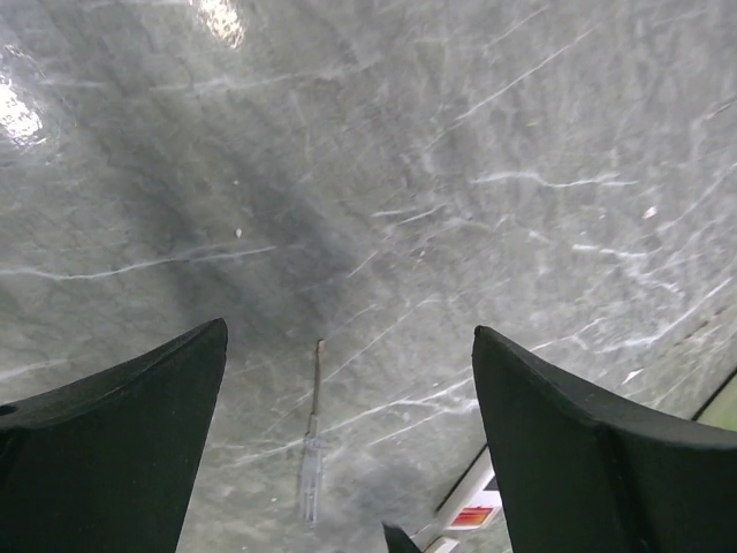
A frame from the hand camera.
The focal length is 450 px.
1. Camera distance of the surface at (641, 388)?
0.434 metres
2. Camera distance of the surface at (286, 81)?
0.173 metres
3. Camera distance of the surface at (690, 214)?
0.330 metres
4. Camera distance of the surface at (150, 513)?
0.098 metres
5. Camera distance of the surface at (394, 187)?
0.215 metres
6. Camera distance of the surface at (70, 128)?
0.151 metres
